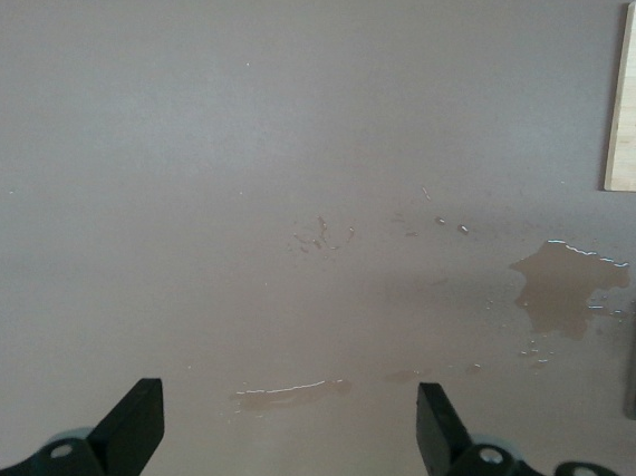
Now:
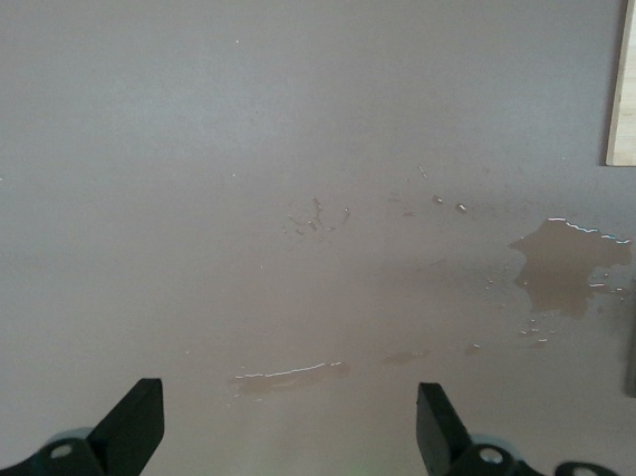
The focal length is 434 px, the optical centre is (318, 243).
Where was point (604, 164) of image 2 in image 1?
[602, 189]
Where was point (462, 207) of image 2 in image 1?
[464, 229]
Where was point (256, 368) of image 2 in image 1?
[257, 384]
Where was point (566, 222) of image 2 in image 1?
[565, 244]
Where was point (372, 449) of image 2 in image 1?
[371, 468]
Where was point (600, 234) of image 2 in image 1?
[599, 257]
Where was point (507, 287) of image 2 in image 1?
[507, 307]
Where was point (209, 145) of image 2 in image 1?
[217, 163]
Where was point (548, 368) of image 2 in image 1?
[547, 389]
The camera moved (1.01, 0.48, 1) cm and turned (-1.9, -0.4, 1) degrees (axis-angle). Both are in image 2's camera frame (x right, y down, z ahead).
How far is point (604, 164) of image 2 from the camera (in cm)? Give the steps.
In image 1: (602, 189)
Lens distortion: small
Corrected for the turn = (602, 189) rotated by (1.9, 0.4, -1) degrees = (607, 169)
Disparity in y = 169 - 164 = 5 px, too small to triangulate
Depth by eye ≈ 57.5 cm
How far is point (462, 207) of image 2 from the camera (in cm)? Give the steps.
In image 1: (464, 229)
Lens distortion: small
Corrected for the turn = (464, 229) rotated by (1.9, 0.4, -1) degrees = (467, 212)
Disparity in x = 467 - 462 = 5 px, too small to triangulate
Depth by eye ≈ 59.9 cm
